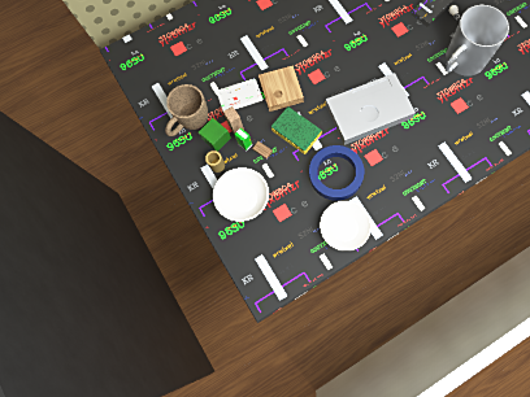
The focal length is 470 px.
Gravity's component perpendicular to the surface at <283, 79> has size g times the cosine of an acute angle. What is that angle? 0 deg
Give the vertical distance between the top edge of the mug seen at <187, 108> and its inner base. 2.4 inches
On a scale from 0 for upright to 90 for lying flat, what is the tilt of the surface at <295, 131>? 89 deg
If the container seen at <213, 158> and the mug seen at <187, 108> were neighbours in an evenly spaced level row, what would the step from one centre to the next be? 4.8 inches
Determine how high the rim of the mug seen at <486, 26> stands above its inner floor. 4.2 inches
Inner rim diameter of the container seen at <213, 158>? 0.9 inches
